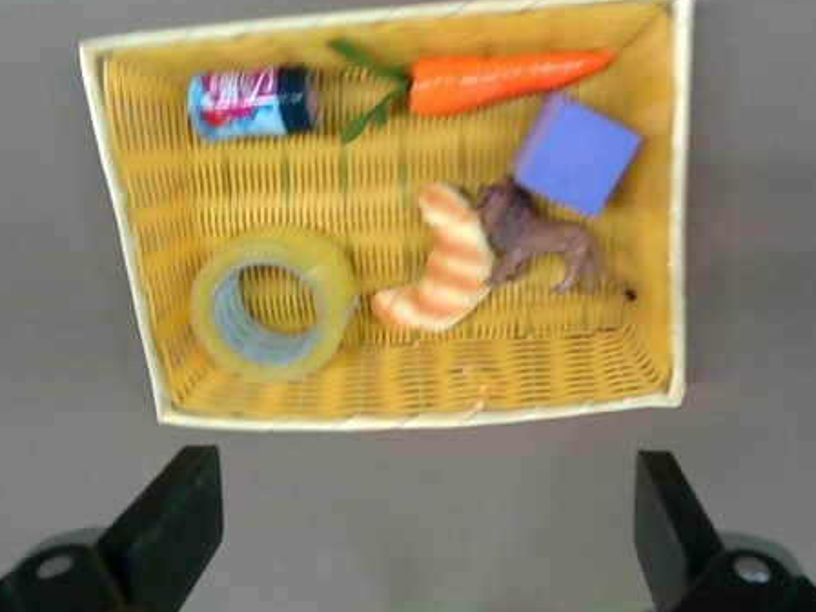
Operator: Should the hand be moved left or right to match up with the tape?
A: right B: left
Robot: B
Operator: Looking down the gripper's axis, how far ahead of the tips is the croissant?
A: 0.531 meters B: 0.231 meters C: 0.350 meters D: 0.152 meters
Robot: C
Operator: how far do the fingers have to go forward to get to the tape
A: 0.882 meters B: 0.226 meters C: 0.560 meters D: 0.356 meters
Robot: D
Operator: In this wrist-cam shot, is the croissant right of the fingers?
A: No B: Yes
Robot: A
